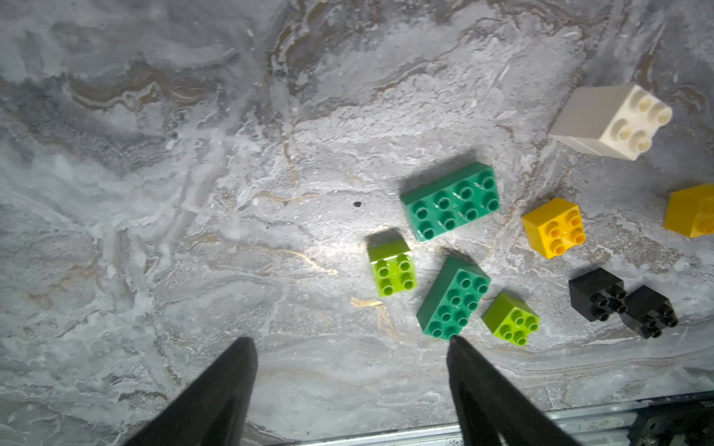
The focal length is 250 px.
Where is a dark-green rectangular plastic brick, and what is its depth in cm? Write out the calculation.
Pixel: (459, 199)
Endpoints: (409, 219), (495, 182)
Apparent size = √((495 - 409)² + (219 - 182)²) = 94 px
Physical size ≈ 6.0 cm
Distance = focal length · physical size / apparent size = 250 · 6.0 / 94 = 16.0 cm
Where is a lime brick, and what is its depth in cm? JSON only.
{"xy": [511, 321], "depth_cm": 21.3}
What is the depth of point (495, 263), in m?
0.215
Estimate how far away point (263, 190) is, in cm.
17.6
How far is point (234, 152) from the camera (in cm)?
16.6
